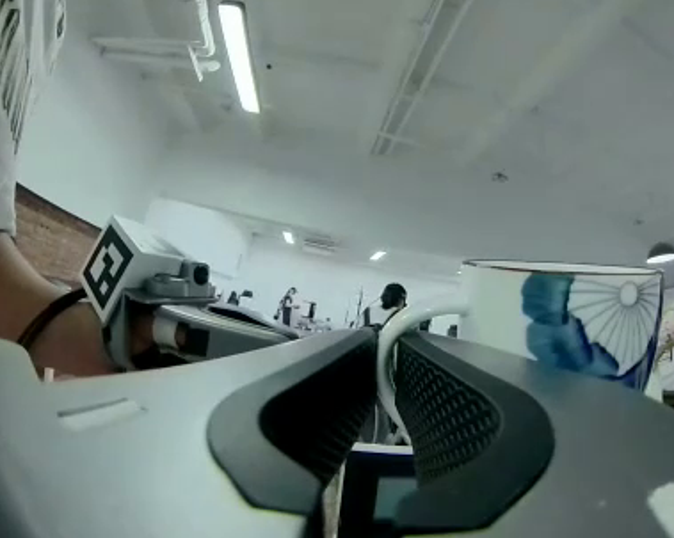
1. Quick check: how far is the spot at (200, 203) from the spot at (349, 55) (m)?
2.593 m
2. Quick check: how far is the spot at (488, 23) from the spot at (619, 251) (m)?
4.973 m
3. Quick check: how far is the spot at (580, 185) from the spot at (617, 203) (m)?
0.958 m
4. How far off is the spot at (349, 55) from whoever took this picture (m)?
2.026 m
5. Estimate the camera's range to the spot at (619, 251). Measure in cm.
340.3 cm
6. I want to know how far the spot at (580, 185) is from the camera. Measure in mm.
3088 mm
